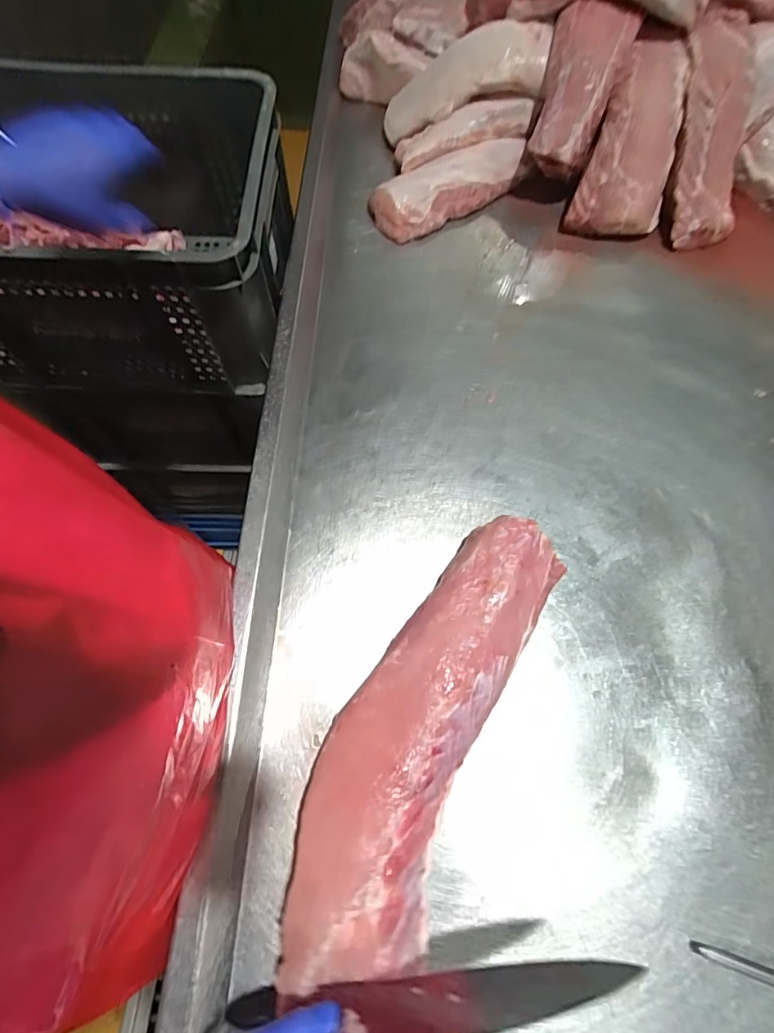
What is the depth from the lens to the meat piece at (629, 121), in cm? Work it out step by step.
Opposite edges: (677, 35), (598, 237)
Actual size parallel to the image plane ≈ 35.6 cm
Apparent size = √((677 - 598)² + (237 - 35)²) = 217 px
Focal length ≈ 480 px
Depth = focal length · actual size / apparent size = 480 · 35.6 / 217 = 78.7 cm
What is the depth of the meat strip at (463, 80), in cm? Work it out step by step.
Opposite edges: (388, 104), (550, 47)
Actual size parallel to the image plane ≈ 29.6 cm
Apparent size = √((550 - 388)² + (104 - 47)²) = 172 px
Depth = focal length · actual size / apparent size = 480 · 29.6 / 172 = 82.6 cm
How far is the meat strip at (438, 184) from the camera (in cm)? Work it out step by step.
Opposite edges: (373, 223), (525, 155)
Actual size parallel to the image plane ≈ 28.5 cm
Apparent size = √((525 - 373)² + (223 - 155)²) = 167 px
Depth = focal length · actual size / apparent size = 480 · 28.5 / 167 = 81.9 cm
